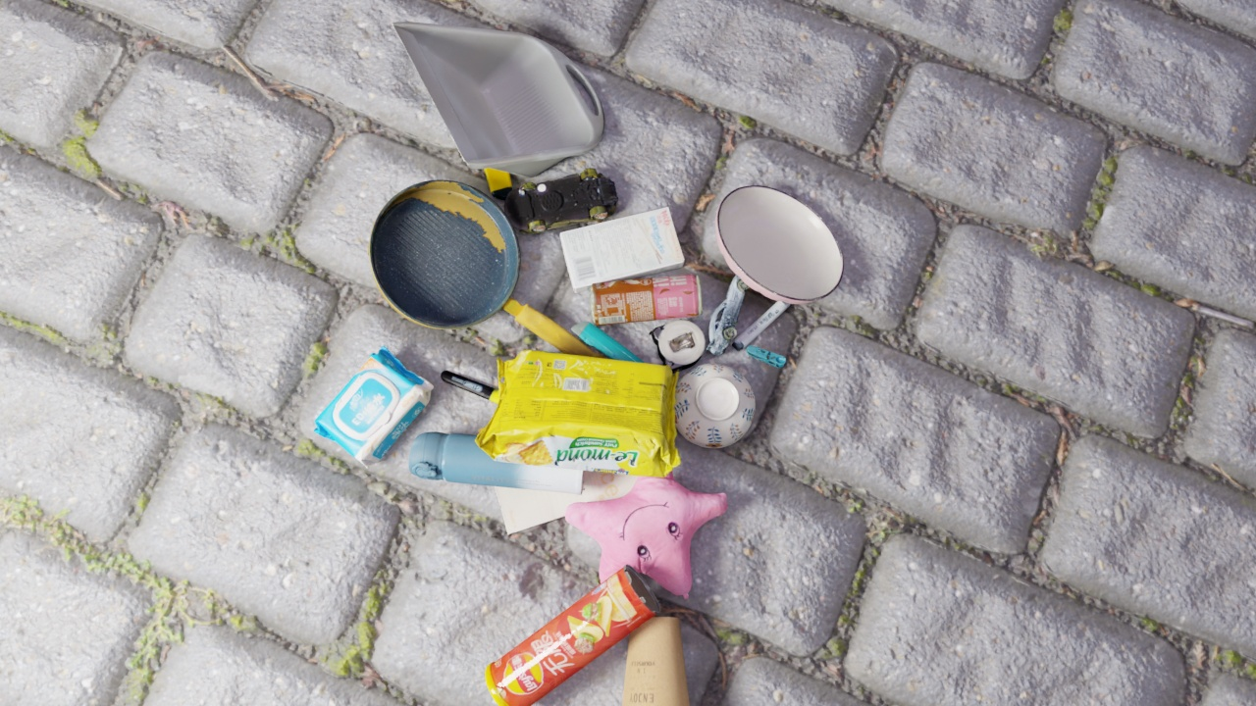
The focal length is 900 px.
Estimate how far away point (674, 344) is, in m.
1.190
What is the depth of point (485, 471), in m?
1.100
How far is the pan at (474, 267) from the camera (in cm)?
118.9
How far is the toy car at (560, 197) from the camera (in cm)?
124.3
